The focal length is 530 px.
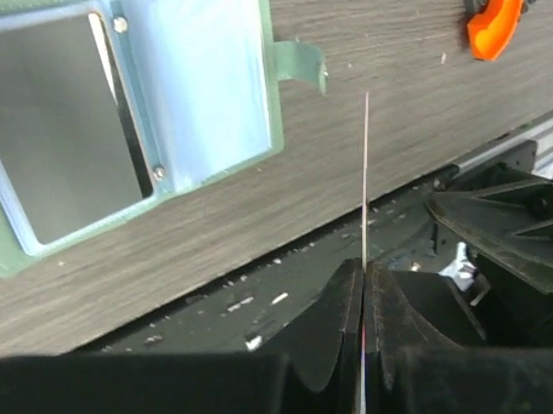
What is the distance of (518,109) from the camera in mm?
524

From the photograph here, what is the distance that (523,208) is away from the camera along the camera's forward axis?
23.4 centimetres

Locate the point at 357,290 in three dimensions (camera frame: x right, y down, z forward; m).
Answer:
(0.017, 0.018, 0.111)

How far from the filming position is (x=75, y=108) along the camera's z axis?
0.767 ft

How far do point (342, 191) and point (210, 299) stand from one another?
119 mm

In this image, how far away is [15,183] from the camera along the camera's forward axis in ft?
0.75

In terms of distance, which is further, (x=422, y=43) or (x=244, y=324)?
(x=422, y=43)

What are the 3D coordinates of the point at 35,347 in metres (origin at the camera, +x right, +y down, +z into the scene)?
(-0.109, 0.065, 0.264)

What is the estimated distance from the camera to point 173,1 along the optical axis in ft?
0.79

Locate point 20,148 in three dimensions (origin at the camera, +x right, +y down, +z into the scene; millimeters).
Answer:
(-99, -23, 226)

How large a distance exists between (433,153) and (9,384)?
43.4 centimetres

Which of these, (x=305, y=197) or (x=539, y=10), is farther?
(x=539, y=10)

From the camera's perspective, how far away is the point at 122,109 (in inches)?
9.66

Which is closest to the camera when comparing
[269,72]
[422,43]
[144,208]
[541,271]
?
[541,271]

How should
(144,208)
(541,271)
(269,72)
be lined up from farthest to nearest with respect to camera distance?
(269,72) > (144,208) > (541,271)

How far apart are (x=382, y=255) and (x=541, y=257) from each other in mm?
236

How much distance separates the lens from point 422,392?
0.03 metres

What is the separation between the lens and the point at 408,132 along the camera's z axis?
40.6cm

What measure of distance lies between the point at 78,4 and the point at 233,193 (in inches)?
4.98

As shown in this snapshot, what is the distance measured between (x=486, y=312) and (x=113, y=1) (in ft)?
0.76

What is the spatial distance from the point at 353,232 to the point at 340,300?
0.30 m

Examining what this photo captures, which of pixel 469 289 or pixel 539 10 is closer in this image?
pixel 469 289

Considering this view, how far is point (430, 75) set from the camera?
0.40 metres
